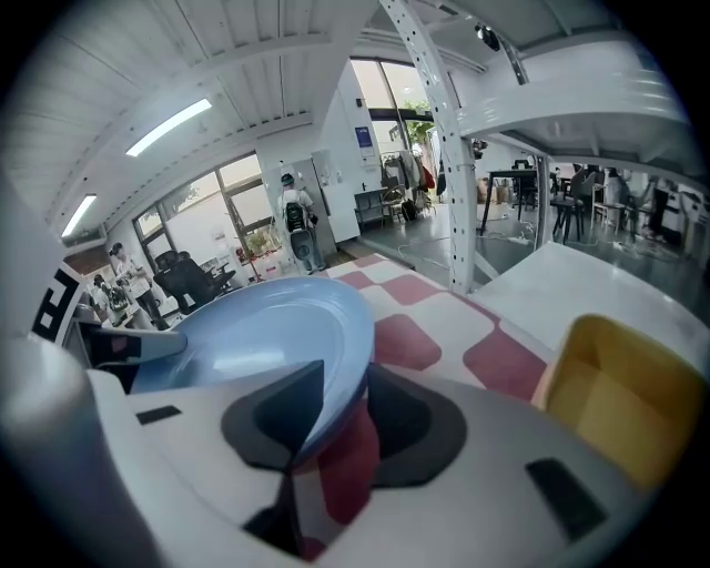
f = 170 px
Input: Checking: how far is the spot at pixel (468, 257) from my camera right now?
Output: Depth: 11.5 inches.
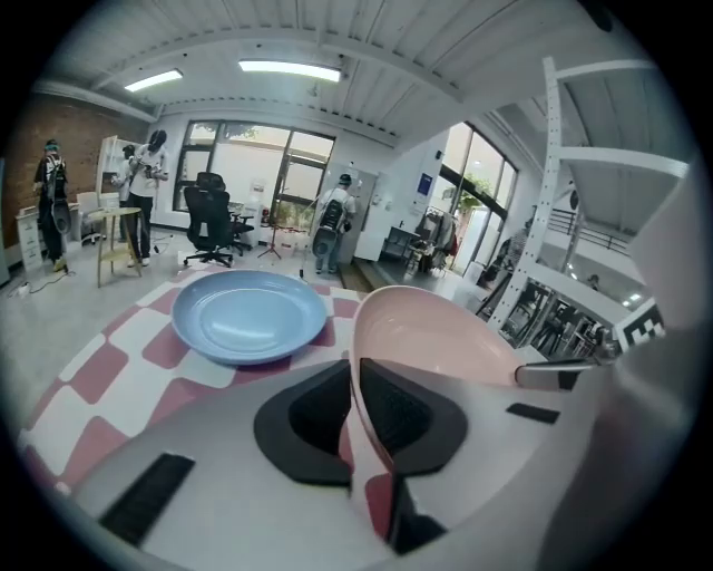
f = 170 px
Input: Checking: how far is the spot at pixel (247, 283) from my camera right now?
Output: Depth: 12.8 inches.
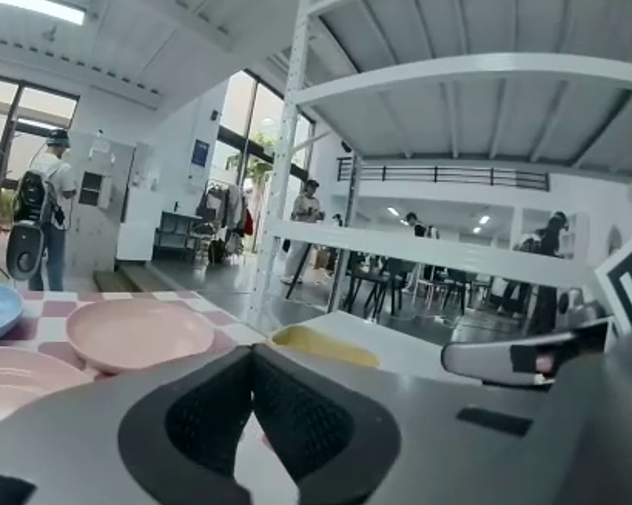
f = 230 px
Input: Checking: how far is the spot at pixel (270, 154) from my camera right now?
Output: Depth: 218.2 inches.
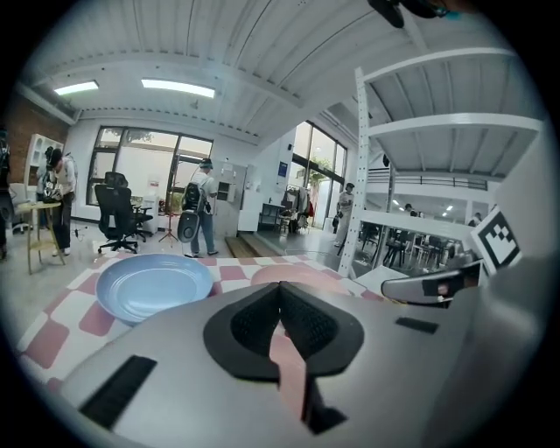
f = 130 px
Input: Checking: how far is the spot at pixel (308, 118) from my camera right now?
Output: Depth: 76.8 inches.
